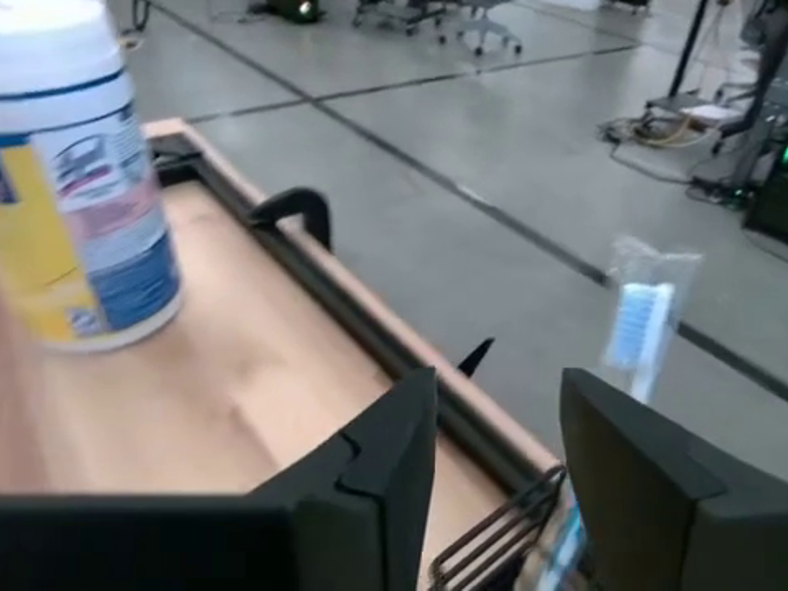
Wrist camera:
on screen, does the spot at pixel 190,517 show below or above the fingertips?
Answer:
Below.
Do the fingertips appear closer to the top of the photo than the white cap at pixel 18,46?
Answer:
No.
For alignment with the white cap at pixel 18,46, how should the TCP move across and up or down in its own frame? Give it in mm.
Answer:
Left: 221 mm / up: 79 mm.
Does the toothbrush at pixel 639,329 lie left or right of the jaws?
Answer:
Right.
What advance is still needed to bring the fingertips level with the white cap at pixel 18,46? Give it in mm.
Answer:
About 189 mm.
